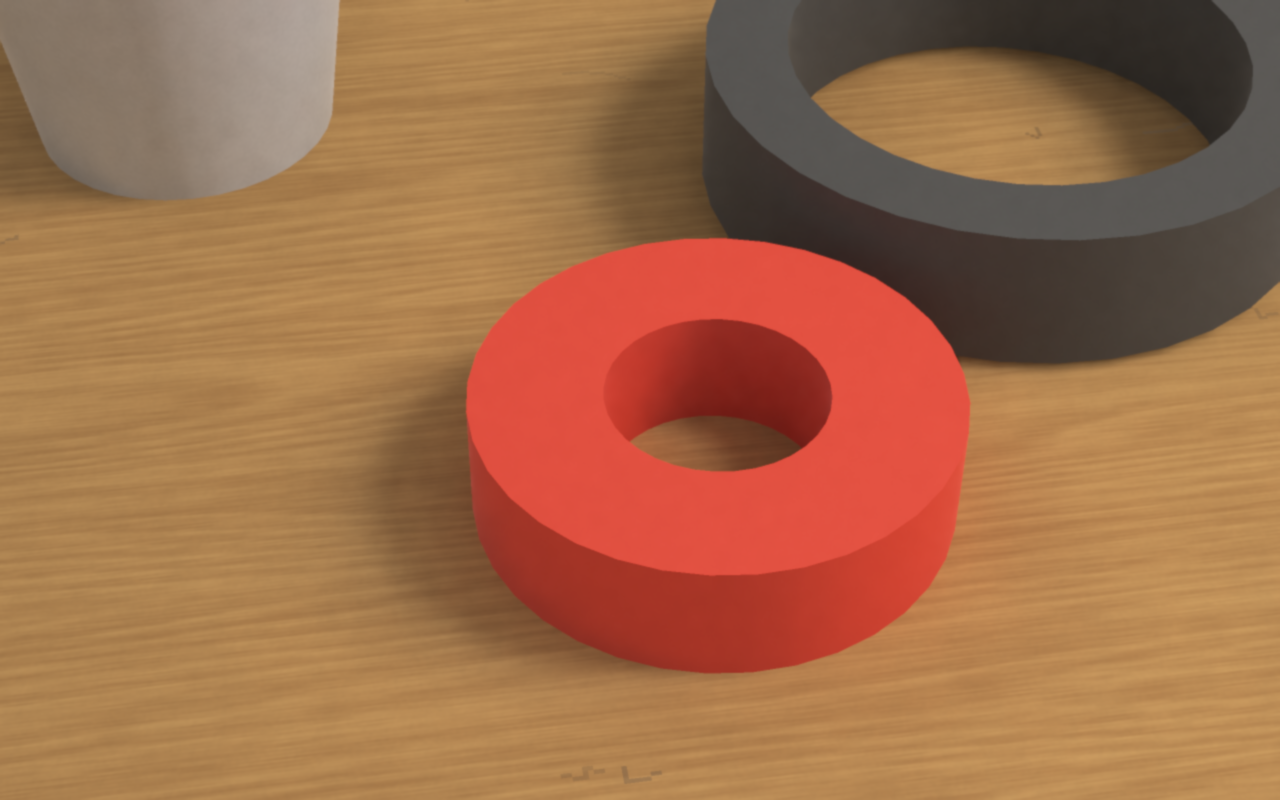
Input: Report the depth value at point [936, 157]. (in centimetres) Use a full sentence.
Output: Point [936, 157] has a depth from the camera of 37.6 centimeters.
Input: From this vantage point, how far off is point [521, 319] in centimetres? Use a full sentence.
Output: From the lens, point [521, 319] is about 31.3 centimeters away.
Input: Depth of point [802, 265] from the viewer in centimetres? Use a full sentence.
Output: Point [802, 265] sits 32.3 centimeters from the camera.
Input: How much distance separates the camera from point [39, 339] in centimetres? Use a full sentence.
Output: Measured from the camera, point [39, 339] is 33.9 centimeters away.
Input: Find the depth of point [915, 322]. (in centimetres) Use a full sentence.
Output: The distance from the camera to point [915, 322] is 31.3 centimeters.
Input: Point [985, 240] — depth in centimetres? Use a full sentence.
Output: Relative to the camera, point [985, 240] sits at a depth of 32.0 centimeters.
